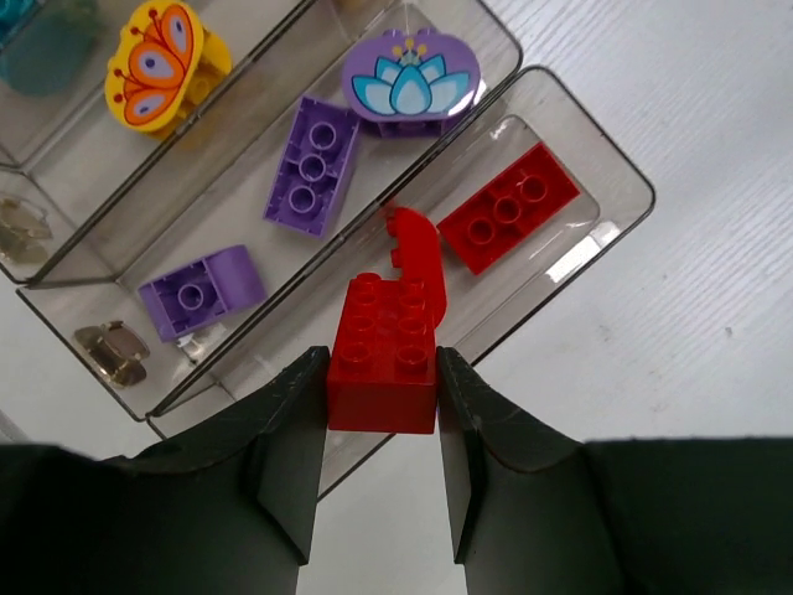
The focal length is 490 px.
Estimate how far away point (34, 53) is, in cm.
22.8
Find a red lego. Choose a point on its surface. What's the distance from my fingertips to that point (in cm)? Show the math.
Where the fingertips would meet: at (380, 357), depth ≈ 14.9 cm
Red lego: at (533, 189), depth ≈ 23.3 cm
Forward = object depth - fingertip depth = 23.3 - 14.9 = 8.4 cm
Right of the fingertips ≈ 7.0 cm
Down from the fingertips ≈ -7.2 cm
Total distance = √(forward² + right² + down²) = √(8.4² + 7.0² + (-7.2)²) = 13.1 cm
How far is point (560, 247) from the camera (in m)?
0.26
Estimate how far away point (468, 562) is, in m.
0.07
